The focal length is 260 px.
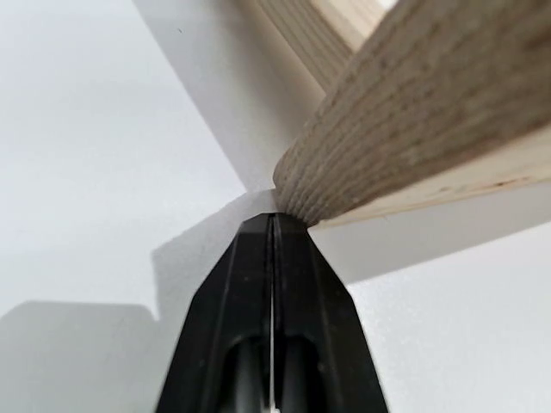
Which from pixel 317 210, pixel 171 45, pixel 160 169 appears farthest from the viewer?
pixel 171 45

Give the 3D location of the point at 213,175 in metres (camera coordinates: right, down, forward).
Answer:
(-0.024, -0.015, 0.105)

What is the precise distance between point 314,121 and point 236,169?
0.048 metres

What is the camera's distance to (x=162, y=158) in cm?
10.3

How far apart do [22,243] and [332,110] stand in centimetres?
10.0

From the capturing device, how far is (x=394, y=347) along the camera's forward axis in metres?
0.094

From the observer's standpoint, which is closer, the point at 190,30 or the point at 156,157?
the point at 156,157

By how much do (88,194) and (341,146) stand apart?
0.281ft

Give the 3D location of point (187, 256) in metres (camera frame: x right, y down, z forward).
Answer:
(-0.030, 0.015, 0.090)

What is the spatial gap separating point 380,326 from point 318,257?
0.049 m

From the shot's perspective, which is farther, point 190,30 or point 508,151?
point 190,30

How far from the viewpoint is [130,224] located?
0.090 meters

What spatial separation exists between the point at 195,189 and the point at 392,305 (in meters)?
0.086

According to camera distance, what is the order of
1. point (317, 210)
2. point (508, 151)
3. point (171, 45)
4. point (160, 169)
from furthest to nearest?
point (171, 45) → point (160, 169) → point (317, 210) → point (508, 151)

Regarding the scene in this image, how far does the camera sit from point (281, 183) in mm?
92

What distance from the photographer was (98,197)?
9.1 cm

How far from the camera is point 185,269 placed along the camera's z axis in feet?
0.290

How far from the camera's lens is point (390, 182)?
6.2cm

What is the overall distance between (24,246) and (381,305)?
4.74 inches

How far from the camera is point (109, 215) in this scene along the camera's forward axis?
90 mm

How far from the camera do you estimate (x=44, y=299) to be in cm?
7.6

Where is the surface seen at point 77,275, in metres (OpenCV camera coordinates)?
(-0.060, 0.019, 0.081)
